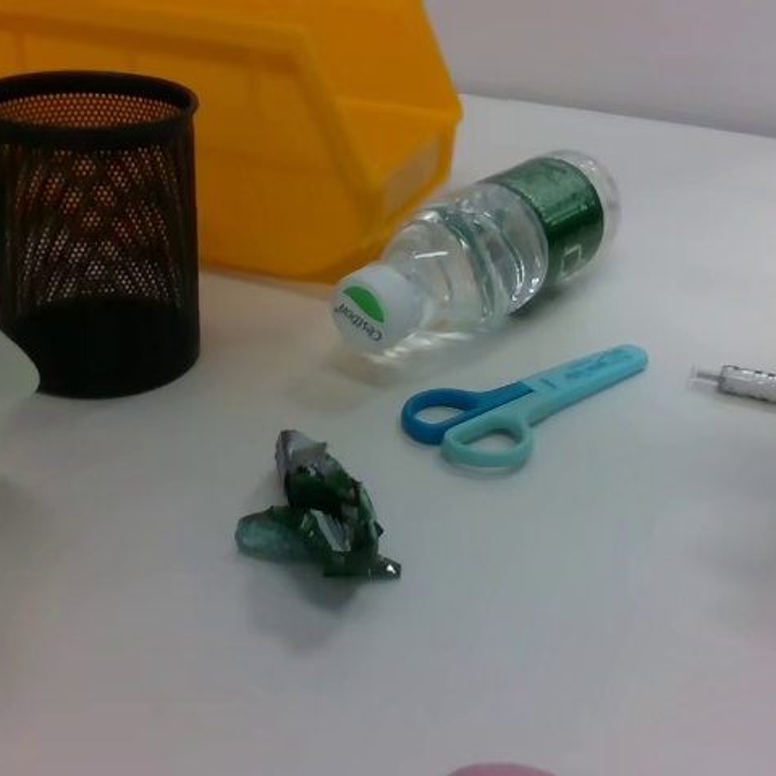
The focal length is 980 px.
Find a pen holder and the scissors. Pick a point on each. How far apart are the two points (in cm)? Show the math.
Pen holder: at (84, 154), depth ≈ 32.8 cm
Scissors: at (508, 411), depth ≈ 36.4 cm
Offset in the image plane ≈ 17.0 cm
Depth offset = 36.4 - 32.8 = 3.6 cm
Distance = √(offset in the image plane² + depth offset²) = √(17.0² + 3.6²) = 17.4 cm
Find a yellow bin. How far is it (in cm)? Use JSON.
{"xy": [328, 117], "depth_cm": 41.6}
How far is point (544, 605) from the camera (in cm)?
28.7
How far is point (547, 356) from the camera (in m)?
0.423
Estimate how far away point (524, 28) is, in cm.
81.3
